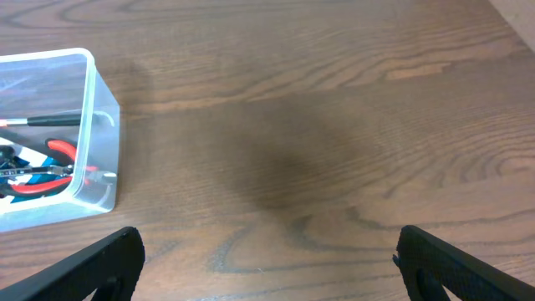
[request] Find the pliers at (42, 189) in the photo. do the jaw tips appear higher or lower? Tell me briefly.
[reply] In the photo, the jaw tips appear lower than the pliers at (42, 189).
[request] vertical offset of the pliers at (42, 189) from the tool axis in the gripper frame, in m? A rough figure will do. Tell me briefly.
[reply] You'd move 0.10 m down.
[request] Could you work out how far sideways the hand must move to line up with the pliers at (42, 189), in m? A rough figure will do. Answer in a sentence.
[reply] The lateral shift required before the jaws line up with the pliers at (42, 189) is 0.26 m to the left.
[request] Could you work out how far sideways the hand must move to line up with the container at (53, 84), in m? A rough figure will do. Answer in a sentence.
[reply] The lateral shift required before the jaws line up with the container at (53, 84) is 0.28 m to the left.
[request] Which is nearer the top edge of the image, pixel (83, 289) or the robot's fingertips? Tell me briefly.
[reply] The robot's fingertips are nearer the top of the image than pixel (83, 289).
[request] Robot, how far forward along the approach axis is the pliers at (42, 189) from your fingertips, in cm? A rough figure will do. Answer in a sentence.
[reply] For the fingertips to be even with the pliers at (42, 189), the arm must advance 19 cm.
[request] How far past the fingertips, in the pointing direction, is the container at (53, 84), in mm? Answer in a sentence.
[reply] The gripper's remaining advance to be level with the container at (53, 84) is 283 mm.
